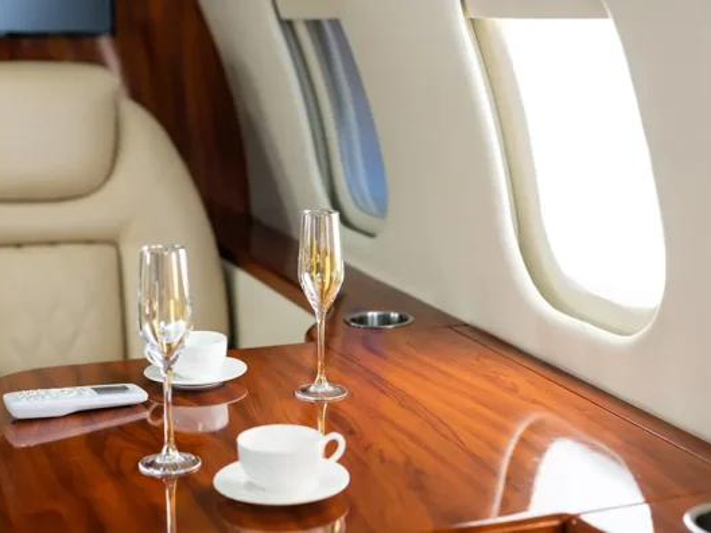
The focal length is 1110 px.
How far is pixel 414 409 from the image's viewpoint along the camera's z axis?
1634 millimetres

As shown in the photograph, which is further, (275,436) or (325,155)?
(325,155)

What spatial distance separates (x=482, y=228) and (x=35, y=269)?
107 centimetres

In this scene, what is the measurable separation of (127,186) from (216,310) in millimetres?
365

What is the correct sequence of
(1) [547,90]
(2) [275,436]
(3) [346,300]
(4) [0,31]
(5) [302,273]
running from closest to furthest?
(2) [275,436]
(5) [302,273]
(1) [547,90]
(3) [346,300]
(4) [0,31]

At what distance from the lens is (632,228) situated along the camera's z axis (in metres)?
1.85

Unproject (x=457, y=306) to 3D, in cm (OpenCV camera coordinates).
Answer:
(20, 8, 224)

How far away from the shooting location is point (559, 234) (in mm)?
2056

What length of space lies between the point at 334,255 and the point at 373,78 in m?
0.85

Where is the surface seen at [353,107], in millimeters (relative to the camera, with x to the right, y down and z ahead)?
(-5, -430, 2988)

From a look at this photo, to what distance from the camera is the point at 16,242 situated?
2.53 metres

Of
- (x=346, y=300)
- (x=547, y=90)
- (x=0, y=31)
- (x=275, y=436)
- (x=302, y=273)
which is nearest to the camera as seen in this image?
(x=275, y=436)

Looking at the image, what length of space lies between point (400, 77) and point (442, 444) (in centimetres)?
98

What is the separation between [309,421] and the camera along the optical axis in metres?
1.56

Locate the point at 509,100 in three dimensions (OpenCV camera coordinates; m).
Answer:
(0.28, -0.31, 2.04)

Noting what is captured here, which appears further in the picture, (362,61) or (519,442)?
(362,61)

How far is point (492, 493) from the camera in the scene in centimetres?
134

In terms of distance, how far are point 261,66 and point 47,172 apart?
694 mm

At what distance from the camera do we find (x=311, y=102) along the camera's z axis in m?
2.98

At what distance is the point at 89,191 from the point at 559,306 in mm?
1156

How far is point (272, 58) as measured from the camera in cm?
284

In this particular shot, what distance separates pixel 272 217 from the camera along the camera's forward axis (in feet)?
10.5

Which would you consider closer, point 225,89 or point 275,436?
point 275,436
